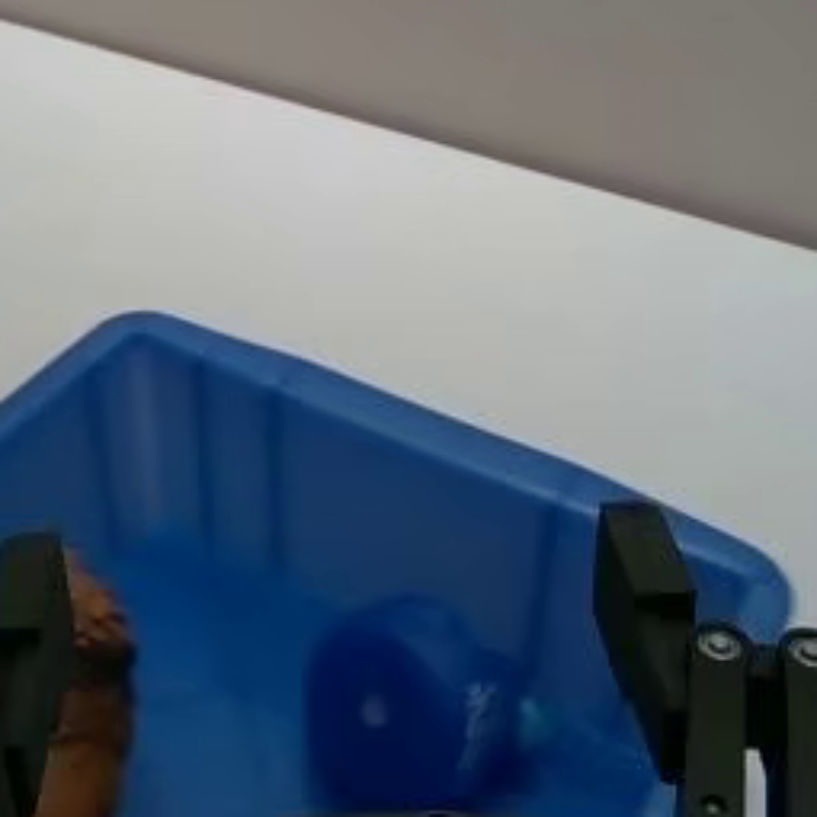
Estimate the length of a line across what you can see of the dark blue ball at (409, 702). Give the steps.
Real span ~ 4.9 cm
Edge pixels: (305, 707), (519, 697)
Apparent span = sqrt((519 - 305)**2 + (707 - 697)**2) = 214 px
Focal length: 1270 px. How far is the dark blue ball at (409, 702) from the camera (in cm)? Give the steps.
Distance from the camera = focal length * real span / apparent span = 1270 * 4.9 / 214 = 29.1 cm
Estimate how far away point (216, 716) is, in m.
0.310
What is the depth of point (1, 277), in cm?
47.7
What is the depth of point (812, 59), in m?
0.462
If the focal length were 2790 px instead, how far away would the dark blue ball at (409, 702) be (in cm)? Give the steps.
Distance from the camera = focal length * real span / apparent span = 2790 * 4.9 / 214 = 63.9 cm
